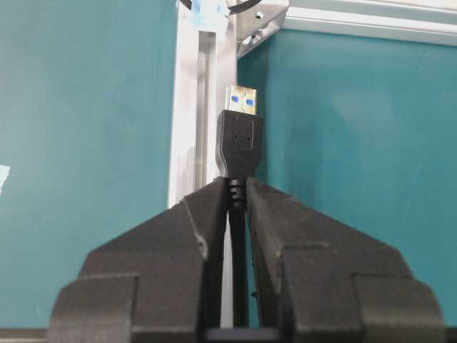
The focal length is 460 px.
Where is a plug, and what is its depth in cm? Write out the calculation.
Pixel: (240, 139)
Edge pixels: (217, 146), (261, 147)
Span in pixels = sqrt((261 - 217)^2 + (147 - 146)^2) = 44 px
Physical span ≈ 1.6 cm
Distance from the camera = focal length * physical span / span in pixels = 460 * 1.6 / 44 = 16.7 cm
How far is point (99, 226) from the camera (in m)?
0.212
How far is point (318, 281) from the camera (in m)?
0.074
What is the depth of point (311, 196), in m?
0.232
